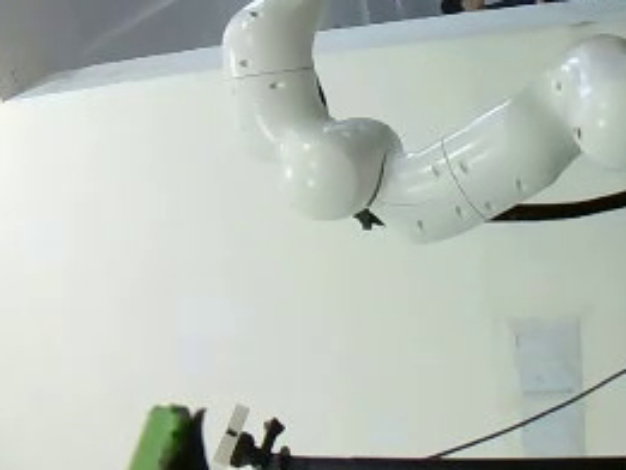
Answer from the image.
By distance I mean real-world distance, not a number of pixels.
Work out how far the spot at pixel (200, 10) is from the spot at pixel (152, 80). 132.0 centimetres
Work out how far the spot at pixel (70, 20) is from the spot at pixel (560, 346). 165.1 centimetres
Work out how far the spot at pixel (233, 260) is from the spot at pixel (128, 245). 28.5 centimetres
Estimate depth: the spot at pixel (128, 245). 222.2 centimetres
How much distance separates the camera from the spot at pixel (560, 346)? 215.0 centimetres
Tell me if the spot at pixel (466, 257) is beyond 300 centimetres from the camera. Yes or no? no
